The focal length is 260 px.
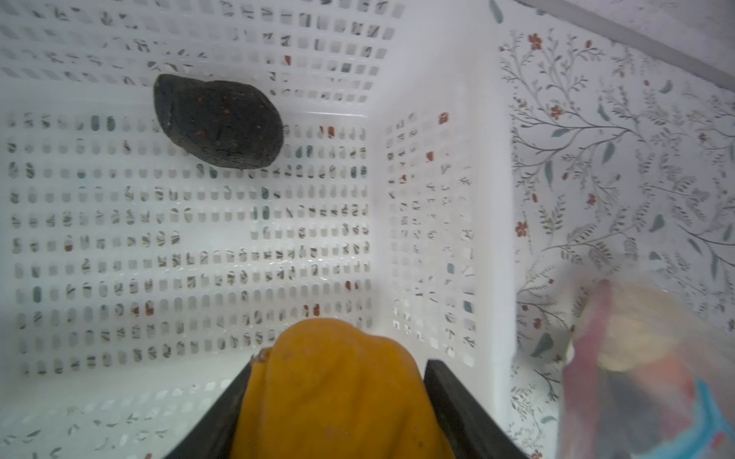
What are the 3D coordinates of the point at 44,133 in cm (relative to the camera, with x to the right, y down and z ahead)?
(-21.1, -6.2, 18.0)

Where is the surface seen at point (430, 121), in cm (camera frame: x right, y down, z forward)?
(5.9, -6.9, 17.7)

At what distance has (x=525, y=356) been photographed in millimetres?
282

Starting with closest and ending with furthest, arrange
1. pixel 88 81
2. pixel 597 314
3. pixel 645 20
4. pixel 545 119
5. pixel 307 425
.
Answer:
pixel 307 425 → pixel 88 81 → pixel 597 314 → pixel 545 119 → pixel 645 20

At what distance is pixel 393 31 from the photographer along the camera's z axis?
0.16 meters

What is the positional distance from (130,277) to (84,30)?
0.488ft

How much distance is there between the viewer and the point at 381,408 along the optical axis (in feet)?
0.23

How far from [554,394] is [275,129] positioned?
391mm

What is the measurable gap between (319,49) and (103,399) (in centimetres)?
28.2

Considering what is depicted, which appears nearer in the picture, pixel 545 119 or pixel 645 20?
pixel 545 119

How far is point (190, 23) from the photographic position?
0.15 m

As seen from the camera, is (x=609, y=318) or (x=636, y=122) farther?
(x=636, y=122)

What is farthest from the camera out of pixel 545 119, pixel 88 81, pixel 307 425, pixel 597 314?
pixel 545 119

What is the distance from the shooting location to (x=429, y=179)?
0.18m

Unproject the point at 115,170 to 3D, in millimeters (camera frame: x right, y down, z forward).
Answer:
(-170, -39, 190)

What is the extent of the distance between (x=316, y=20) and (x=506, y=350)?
21.2 cm

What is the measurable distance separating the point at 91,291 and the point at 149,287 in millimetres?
37

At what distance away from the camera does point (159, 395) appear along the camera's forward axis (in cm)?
19.8

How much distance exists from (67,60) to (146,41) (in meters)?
0.05

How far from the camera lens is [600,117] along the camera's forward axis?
30.7cm

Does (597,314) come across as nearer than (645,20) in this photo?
Yes

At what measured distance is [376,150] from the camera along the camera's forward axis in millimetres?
230

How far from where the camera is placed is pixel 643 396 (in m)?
0.26
